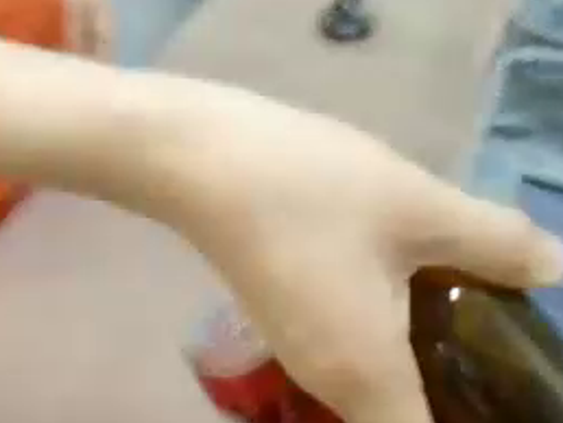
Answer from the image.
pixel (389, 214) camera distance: 21 cm.
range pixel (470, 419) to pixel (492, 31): 63 cm.
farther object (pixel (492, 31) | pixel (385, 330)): Pixel (492, 31).
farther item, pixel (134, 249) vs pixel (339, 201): Pixel (134, 249).
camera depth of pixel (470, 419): 21 cm.
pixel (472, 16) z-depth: 79 cm.
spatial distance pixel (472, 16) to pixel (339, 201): 64 cm.
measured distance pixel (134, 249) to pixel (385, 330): 37 cm.
